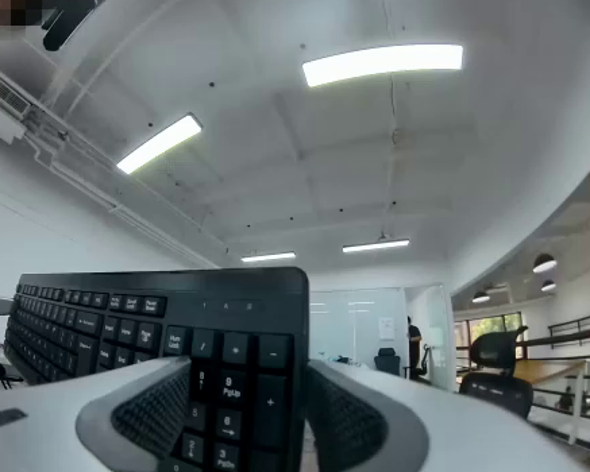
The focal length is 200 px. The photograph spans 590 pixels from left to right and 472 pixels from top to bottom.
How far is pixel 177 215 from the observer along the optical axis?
3.87m

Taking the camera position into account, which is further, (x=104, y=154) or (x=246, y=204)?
(x=246, y=204)

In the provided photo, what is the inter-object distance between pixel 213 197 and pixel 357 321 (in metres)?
3.90

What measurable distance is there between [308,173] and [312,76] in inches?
85.52

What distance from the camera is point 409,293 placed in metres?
4.39

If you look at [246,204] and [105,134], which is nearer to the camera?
[105,134]

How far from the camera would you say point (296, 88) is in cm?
217.5

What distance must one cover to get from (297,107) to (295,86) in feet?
0.90

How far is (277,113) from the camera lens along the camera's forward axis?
246.1 centimetres

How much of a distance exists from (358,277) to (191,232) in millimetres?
3978

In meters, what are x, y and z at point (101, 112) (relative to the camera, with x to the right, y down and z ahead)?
(-2.439, -1.800, 1.770)

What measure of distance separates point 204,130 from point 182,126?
1.16 m

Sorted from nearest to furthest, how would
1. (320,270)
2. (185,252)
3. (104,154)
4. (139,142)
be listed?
(104,154), (139,142), (185,252), (320,270)

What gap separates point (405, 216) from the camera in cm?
403.5

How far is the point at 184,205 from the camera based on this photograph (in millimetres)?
3827

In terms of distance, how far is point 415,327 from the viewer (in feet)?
13.09

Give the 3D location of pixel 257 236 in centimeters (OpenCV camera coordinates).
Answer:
(-87.3, 0.8, 471.2)

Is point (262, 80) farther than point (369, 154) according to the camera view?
No

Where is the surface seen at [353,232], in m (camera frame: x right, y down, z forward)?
(1.371, -0.089, 4.900)

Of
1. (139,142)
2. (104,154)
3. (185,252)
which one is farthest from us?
(185,252)

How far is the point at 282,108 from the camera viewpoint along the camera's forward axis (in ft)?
7.90

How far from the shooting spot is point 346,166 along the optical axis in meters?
3.35

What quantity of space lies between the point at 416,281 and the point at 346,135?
341.9 cm
